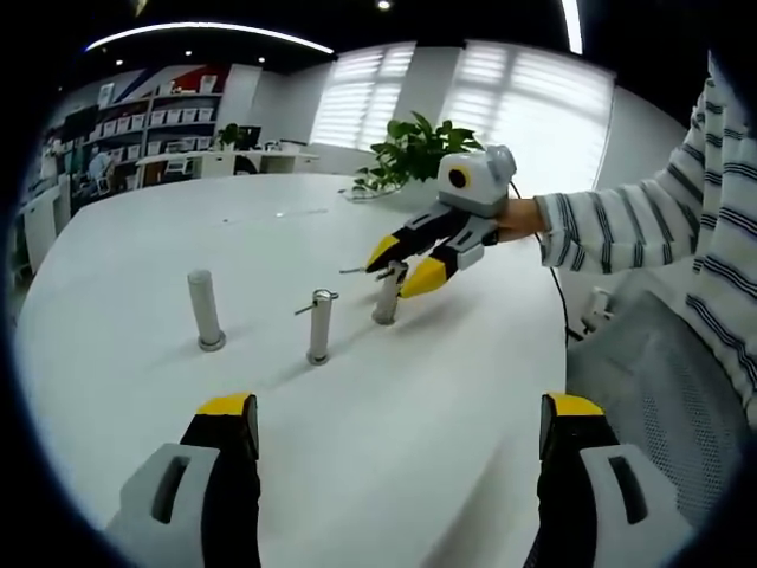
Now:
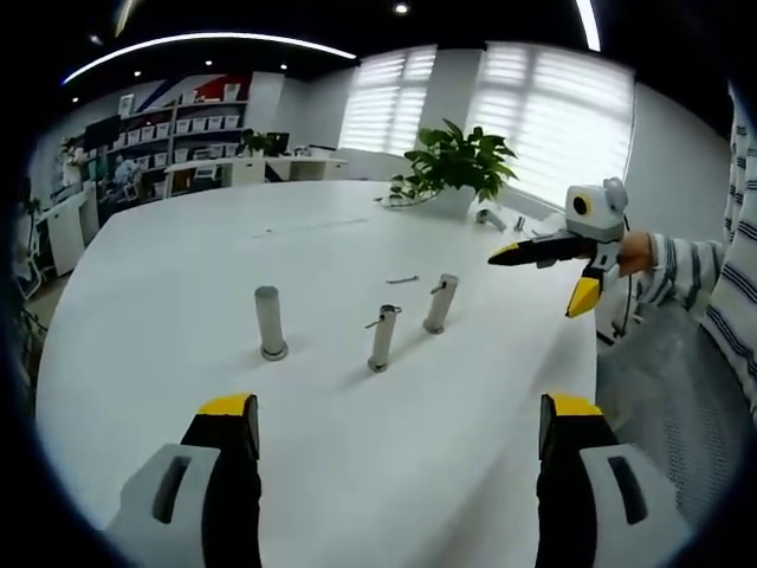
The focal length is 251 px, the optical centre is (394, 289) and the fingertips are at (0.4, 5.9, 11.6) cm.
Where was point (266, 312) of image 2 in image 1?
[200, 299]
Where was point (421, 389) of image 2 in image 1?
[366, 385]
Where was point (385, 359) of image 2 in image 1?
[324, 350]
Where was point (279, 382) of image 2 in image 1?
[215, 374]
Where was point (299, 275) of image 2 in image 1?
[249, 264]
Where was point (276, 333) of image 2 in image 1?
[211, 322]
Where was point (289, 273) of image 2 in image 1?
[239, 263]
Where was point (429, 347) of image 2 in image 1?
[378, 338]
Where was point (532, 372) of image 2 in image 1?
[499, 366]
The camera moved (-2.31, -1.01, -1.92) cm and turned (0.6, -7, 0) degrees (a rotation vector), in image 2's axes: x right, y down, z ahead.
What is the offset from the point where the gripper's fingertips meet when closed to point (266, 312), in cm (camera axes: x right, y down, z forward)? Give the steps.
In image 1: (200, 299)
Lens distortion: too large to triangulate
Depth by eye ≈ 17.4 cm
Right of the camera ≈ -9.8 cm
Down from the camera ≈ 1.8 cm
Offset = (right, down, depth) − fingertips = (-9.8, 1.8, 17.4) − (0.4, 5.9, 11.6) = (-10.2, -4.1, 5.8) cm
If I closed now, would that point be between the fingertips? no
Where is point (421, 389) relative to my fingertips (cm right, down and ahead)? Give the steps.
In image 1: (366, 385)
Lens distortion: too large to triangulate
Depth by eye ≈ 20.3 cm
Right of the camera ≈ 2.3 cm
Down from the camera ≈ 8.6 cm
Offset = (right, down, depth) − fingertips = (2.3, 8.6, 20.3) − (0.4, 5.9, 11.6) = (1.9, 2.7, 8.7) cm
If I closed now, would that point be between the fingertips? no
